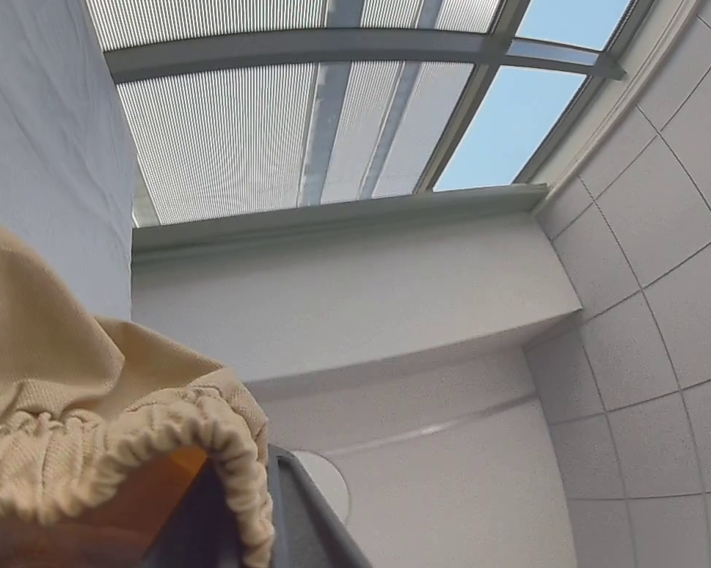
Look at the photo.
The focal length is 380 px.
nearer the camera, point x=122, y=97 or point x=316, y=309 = point x=122, y=97
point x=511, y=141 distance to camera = 2.28 m
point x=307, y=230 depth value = 2.11 m
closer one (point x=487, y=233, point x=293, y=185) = point x=293, y=185
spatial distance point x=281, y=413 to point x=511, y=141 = 2.26 m
